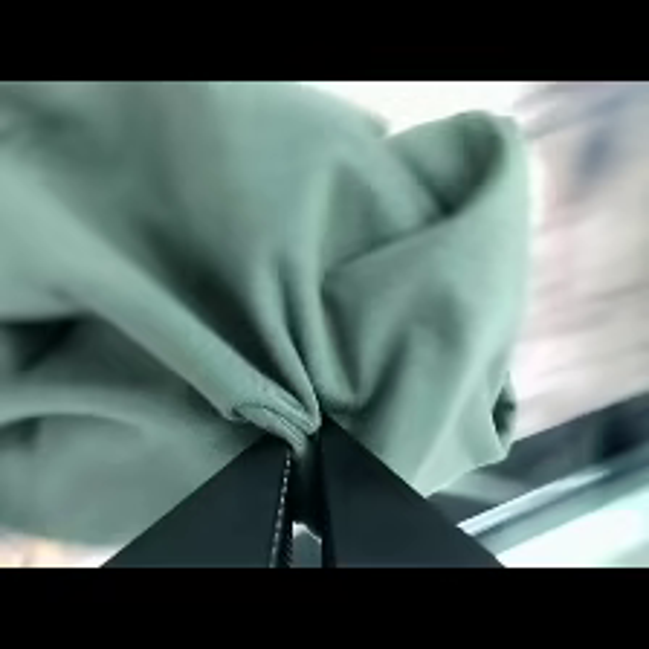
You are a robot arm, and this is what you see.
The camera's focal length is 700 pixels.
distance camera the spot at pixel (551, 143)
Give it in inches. 18.9 in
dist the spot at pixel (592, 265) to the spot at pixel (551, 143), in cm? 9.7 cm
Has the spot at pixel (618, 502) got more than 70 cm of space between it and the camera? No
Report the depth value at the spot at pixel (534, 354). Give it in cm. 51.1 cm
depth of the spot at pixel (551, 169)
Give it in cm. 48.4 cm
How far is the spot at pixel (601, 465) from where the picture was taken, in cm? 54.4 cm
